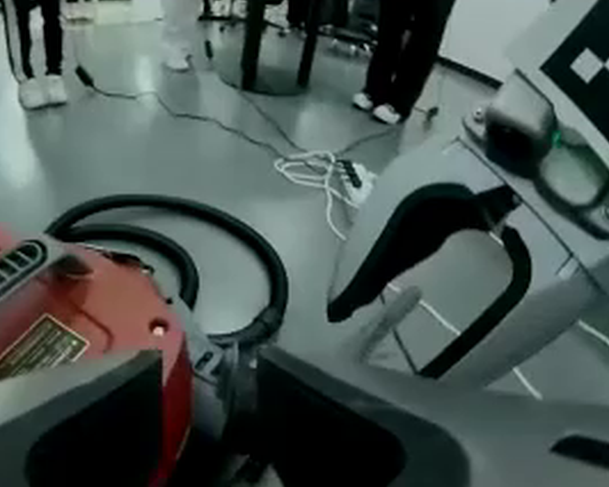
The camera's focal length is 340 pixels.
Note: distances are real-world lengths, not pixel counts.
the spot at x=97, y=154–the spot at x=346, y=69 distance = 2.2 m
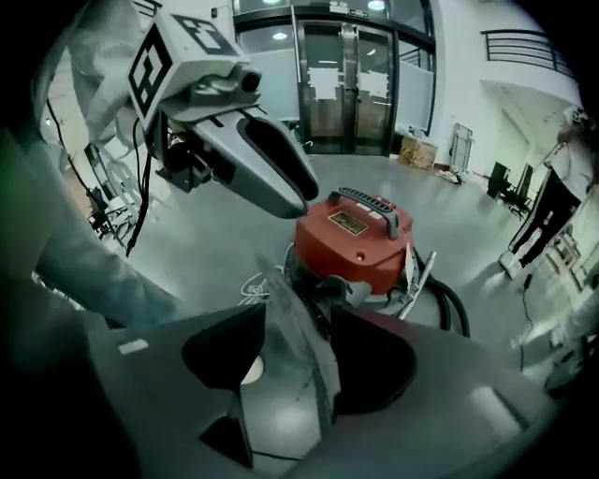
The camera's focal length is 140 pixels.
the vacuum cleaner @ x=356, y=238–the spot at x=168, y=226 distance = 1.6 m
